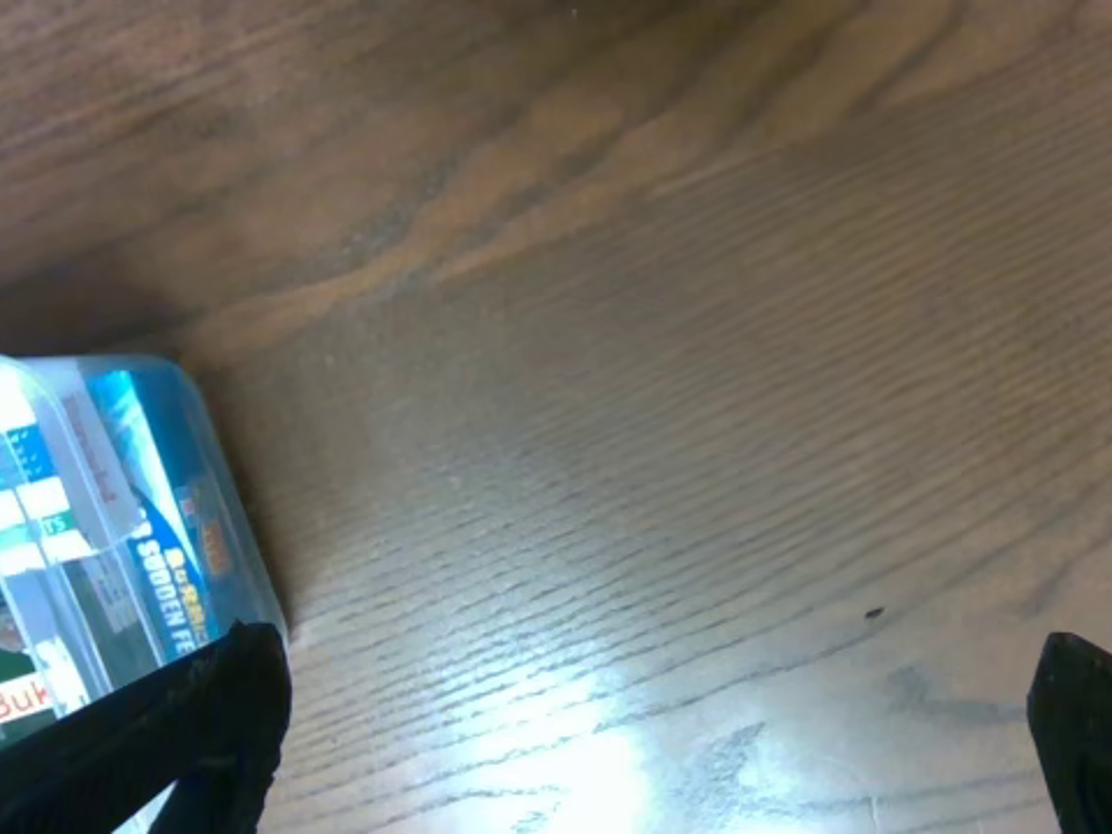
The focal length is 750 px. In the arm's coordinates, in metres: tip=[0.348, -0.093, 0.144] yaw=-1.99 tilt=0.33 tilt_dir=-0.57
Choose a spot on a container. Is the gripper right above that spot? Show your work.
Container: pixel (91, 552)
Spot straight below the gripper: (636, 473)
Offset right in the image ≈ -0.143 m
Offset up in the image ≈ -0.011 m
Image right, in the arm's axes = (cos(yaw), sin(yaw)) = (cos(-1.99), sin(-1.99)) = (-0.407, -0.913)
Image up, in the arm's axes = (-sin(yaw), cos(yaw)) = (0.913, -0.407)
Move = offset right × image right + offset up × image up = -0.143 × (-0.407, -0.913) + (-0.011) × (0.913, -0.407) = (0.048, 0.135) m
Goal = tip + move = (0.348, -0.093) + (0.048, 0.135) = (0.396, 0.042) m
Length of the move = √(0.048² + 0.135²) = 0.143 m
Lined up (within 0.02 m)? 0.143 ≥ 0.02, so no
